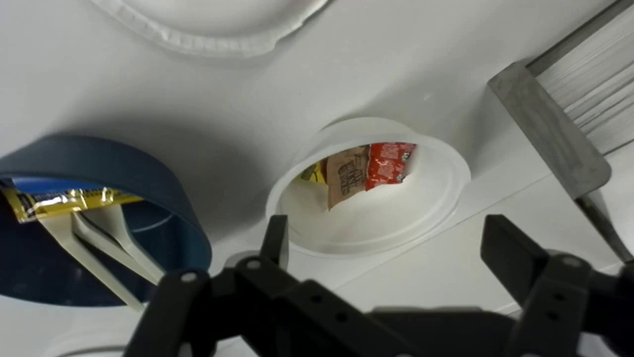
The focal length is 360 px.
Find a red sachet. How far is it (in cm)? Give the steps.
Pixel: (389, 165)
Edges: (368, 164), (406, 169)
Size in the image = √((406 - 368)² + (169 - 164)²) = 38 px
Real size ≈ 3.1 cm
Distance from the camera = focal length · real size / size in the image = 360 · 3.1 / 38 = 29.4 cm
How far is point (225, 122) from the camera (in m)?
0.26
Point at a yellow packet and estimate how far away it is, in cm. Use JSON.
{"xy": [75, 203], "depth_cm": 27.2}
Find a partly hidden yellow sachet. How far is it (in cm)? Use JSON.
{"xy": [317, 173], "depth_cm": 29.3}
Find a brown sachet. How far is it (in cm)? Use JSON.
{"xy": [348, 178], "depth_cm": 31.1}
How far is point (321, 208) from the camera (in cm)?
32.7
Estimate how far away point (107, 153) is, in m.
0.24
